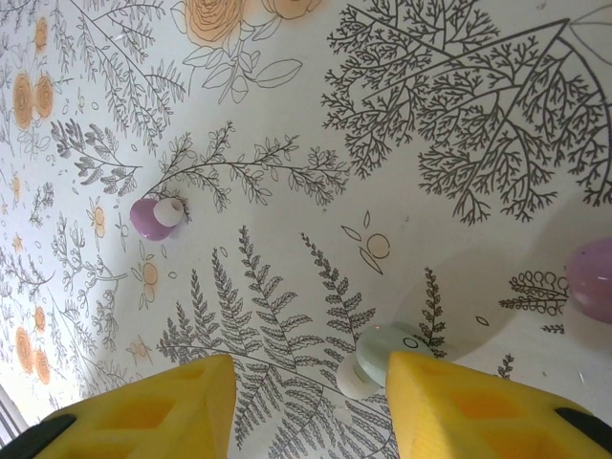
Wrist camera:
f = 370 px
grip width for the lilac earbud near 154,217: 0.9 inches
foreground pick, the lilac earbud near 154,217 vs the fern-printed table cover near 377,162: the fern-printed table cover
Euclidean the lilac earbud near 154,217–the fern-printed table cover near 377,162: 4.0 inches
